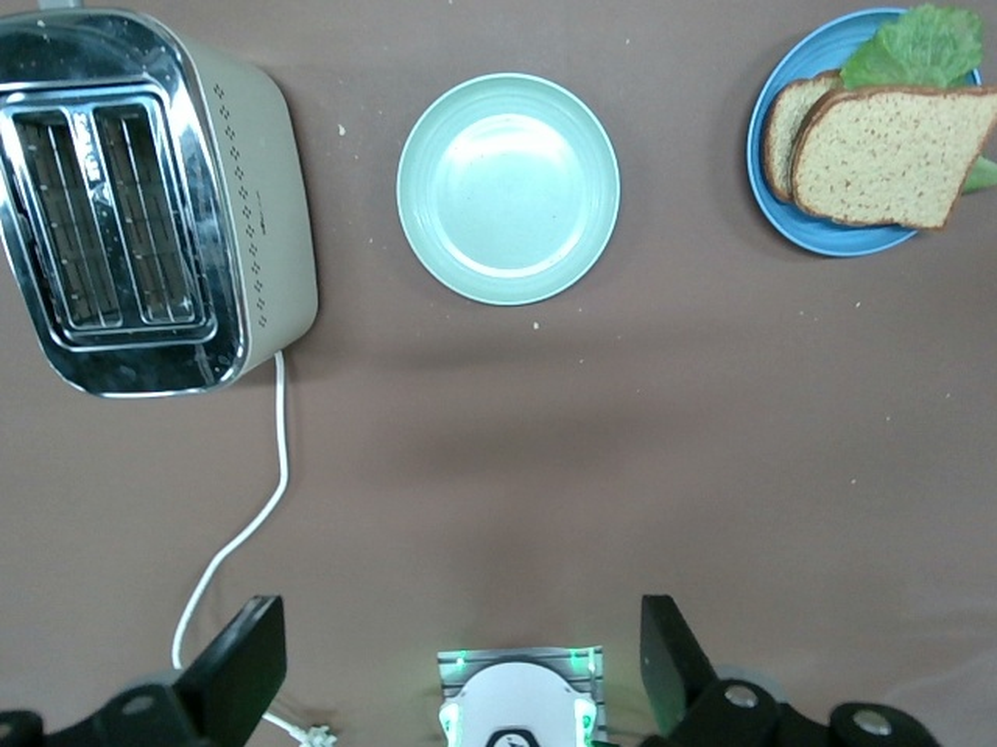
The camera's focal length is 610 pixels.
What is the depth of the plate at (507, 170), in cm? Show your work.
Real span ~ 19.9 cm
Edges: (508, 73), (508, 304)
Span in the image = 304 - 73 = 231 px
Depth = focal length * real span / span in the image = 610 * 19.9 / 231 = 52.5 cm
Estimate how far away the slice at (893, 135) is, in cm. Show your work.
Real span ~ 11.0 cm
Edges: (892, 223), (895, 87)
Span in the image = sqrt((895 - 892)**2 + (223 - 87)**2) = 136 px
Depth = focal length * real span / span in the image = 610 * 11.0 / 136 = 49.3 cm
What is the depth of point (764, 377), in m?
0.609
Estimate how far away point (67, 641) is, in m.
0.729
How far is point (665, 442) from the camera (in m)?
0.632
